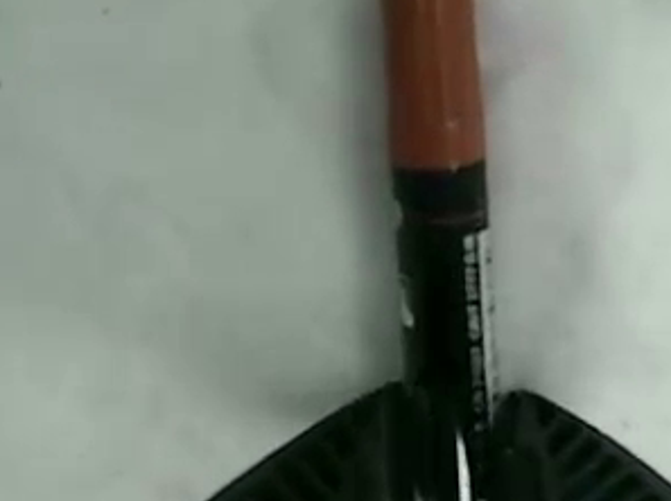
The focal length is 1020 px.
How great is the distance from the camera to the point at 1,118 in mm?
126

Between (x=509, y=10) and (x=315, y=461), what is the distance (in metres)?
0.058

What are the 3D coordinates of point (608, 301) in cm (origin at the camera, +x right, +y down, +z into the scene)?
(3.7, 0.7, 13.4)

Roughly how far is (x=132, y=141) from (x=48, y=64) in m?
0.012

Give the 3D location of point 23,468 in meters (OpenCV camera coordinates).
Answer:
(-0.042, 0.030, 0.146)

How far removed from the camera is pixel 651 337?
0.135m

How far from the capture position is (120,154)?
12.5cm

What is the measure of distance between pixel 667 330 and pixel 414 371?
0.036 meters

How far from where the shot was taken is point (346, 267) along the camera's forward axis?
131 millimetres

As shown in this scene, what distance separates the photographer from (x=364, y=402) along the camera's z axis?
123mm

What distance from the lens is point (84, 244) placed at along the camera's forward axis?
130mm

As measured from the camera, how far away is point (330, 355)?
0.136 m

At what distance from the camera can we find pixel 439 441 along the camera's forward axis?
124 mm

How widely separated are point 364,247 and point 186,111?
0.027 metres
